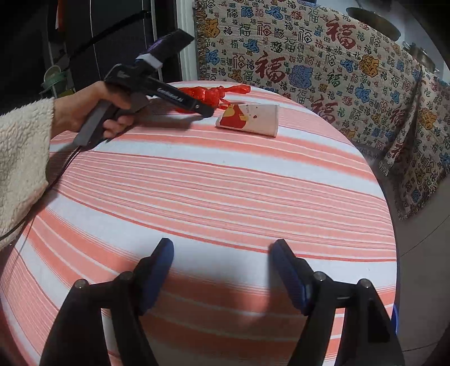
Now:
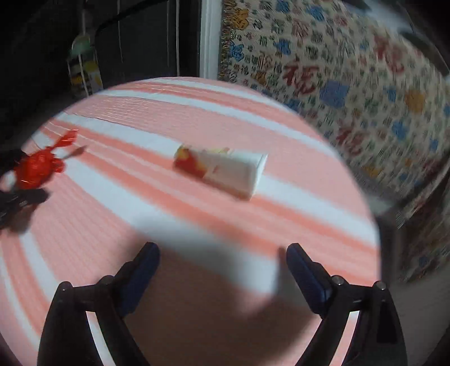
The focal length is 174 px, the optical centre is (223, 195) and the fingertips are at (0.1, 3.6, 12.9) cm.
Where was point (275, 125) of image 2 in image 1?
[267, 101]
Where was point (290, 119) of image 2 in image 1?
[276, 96]
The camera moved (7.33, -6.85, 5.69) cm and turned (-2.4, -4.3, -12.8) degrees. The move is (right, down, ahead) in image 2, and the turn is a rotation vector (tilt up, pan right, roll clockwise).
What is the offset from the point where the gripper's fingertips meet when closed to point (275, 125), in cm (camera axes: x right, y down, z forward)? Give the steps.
Match in image 1: (267, 101)
Lens distortion: too large to triangulate
Estimated depth ≈ 21.4 cm
Right of the camera ≈ 7.0 cm
Down from the camera ≈ -9.4 cm
Offset = (right, down, depth) - fingertips = (7.0, -9.4, 21.4) - (0.1, 3.6, 12.9) = (6.9, -13.0, 8.5) cm
Between the fingers? no
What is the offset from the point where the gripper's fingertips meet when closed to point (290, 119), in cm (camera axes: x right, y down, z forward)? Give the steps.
Match in image 1: (276, 96)
Lens distortion: too large to triangulate
Estimated depth ≈ 23.3 cm
Right of the camera ≈ 10.2 cm
Down from the camera ≈ -11.6 cm
Offset = (right, down, depth) - fingertips = (10.2, -11.6, 23.3) - (0.1, 3.6, 12.9) = (10.1, -15.2, 10.4) cm
Between the fingers? no
